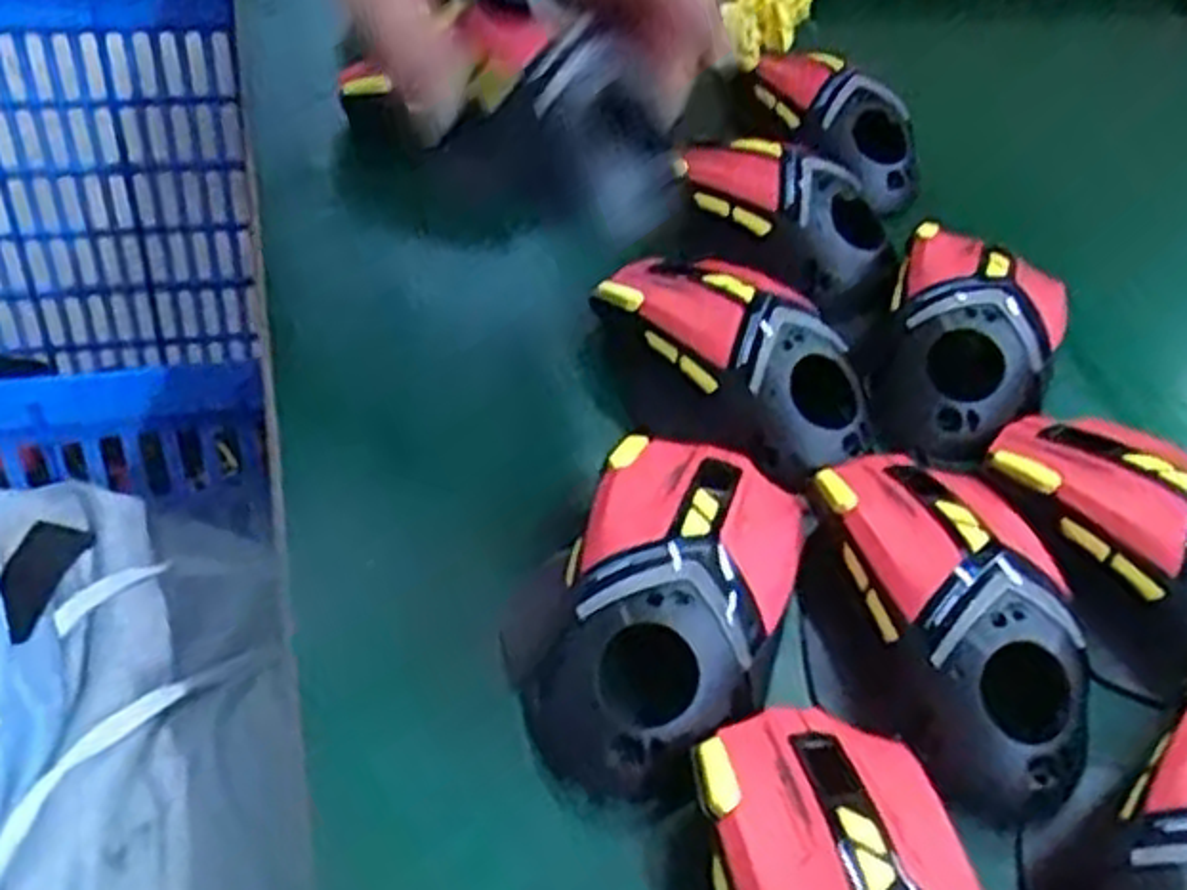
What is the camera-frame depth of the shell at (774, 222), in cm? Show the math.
Edges: (677, 170), (894, 256)
Actual size across the line of sight ≈ 9.6 cm
Size in the image = √((894 − 677)² + (256 − 170)²) = 233 px
Focal length ≈ 1180 px
Depth = focal length × actual size / size in the image = 1180 × 9.6 / 233 = 48.6 cm
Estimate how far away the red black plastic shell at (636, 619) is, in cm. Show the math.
Edges: (754, 464), (558, 780)
Actual size across the line of sight ≈ 10.7 cm
Size in the image = √((754 − 558)² + (780 − 464)²) = 372 px
Depth = focal length × actual size / size in the image = 1180 × 10.7 / 372 = 33.9 cm
